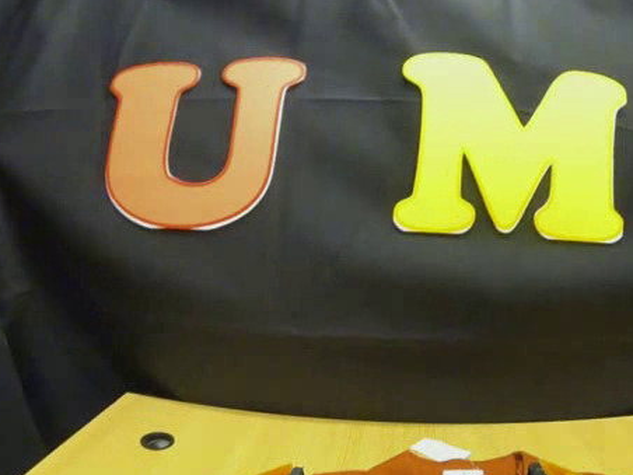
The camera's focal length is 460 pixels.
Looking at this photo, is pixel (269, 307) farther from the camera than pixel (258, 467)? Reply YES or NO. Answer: YES
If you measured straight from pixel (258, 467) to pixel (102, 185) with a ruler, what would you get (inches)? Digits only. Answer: 21.4
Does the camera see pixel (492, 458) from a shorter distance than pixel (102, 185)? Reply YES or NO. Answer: YES
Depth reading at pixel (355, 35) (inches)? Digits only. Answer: 25.3
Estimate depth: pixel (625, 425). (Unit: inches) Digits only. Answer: 21.9
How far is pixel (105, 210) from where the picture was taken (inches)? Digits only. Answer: 27.0
